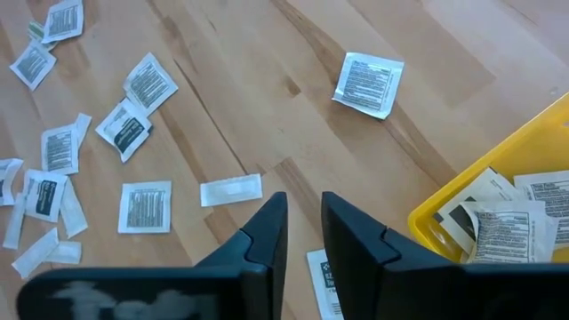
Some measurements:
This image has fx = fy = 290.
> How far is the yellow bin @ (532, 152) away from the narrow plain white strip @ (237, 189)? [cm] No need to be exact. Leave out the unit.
24
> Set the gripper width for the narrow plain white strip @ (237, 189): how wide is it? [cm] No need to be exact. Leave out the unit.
2
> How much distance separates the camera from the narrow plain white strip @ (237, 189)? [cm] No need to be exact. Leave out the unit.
27
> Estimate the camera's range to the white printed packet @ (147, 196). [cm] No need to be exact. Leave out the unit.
29
